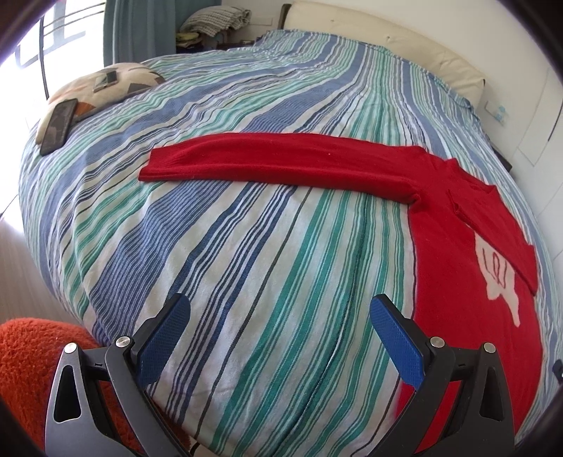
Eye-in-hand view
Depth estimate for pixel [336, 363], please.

around 0.123 m

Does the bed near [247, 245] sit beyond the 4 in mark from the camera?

yep

